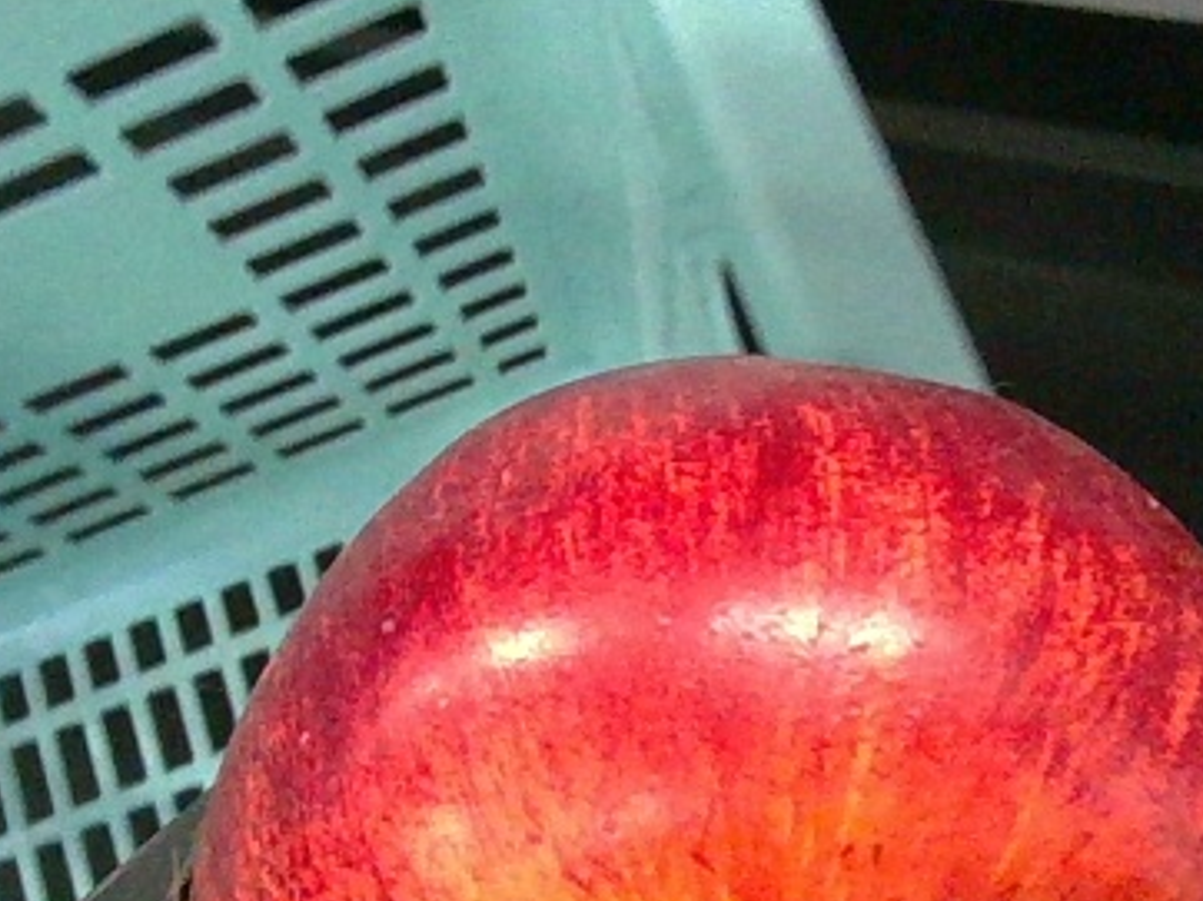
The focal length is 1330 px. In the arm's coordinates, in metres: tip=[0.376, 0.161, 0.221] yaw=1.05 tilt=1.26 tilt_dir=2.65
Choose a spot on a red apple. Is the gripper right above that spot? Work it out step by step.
Red apple: pixel (789, 866)
Where the gripper would land: (749, 838)
Error right in the picture ≈ 0.000 m
Error up in the picture ≈ -0.021 m
Picture right, in the arm's axes = (cos(yaw), sin(yaw)) = (cos(1.05), sin(1.05)) = (0.498, 0.867)
Picture up, in the arm's axes = (-sin(yaw), cos(yaw)) = (-0.867, 0.498)
Move = error right * picture right + error up * picture up = 0.000 * (0.498, 0.867) + (-0.021) * (-0.867, 0.498) = (0.018, -0.010) m
Target = tip + move = (0.376, 0.161) + (0.018, -0.010) = (0.394, 0.151) m
Distance to move = sqrt(0.018^2 + (-0.010)^2) = 0.021 m
Lined up (within 0.02 m)? 0.021 >= 0.02, so no
